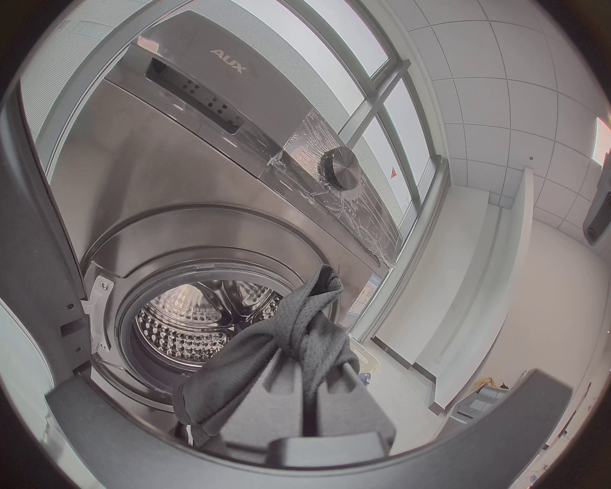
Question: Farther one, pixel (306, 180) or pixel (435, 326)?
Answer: Pixel (435, 326)

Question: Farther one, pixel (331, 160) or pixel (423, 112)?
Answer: Pixel (423, 112)

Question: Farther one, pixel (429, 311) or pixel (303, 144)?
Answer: Pixel (429, 311)

